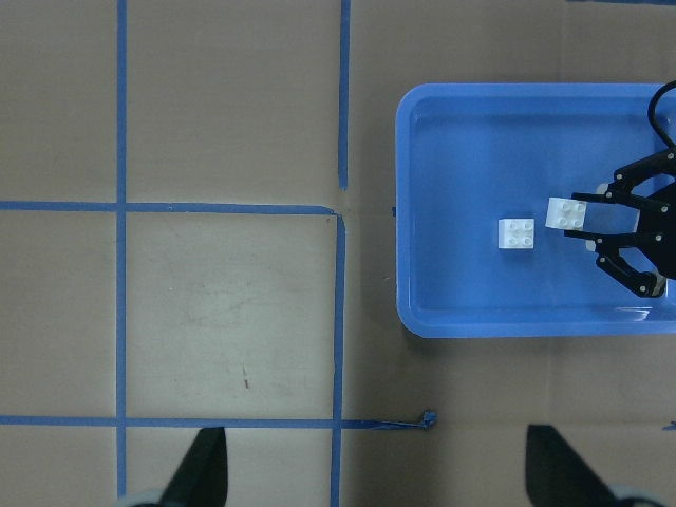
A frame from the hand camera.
The fingertips would draw even with the block near [514, 231] after a forward move of 36.8cm.
From the hand's current position, the block near [514, 231] is to the right.
To line the gripper up with the block near [514, 231] in its own frame, it must move 4.4cm up.
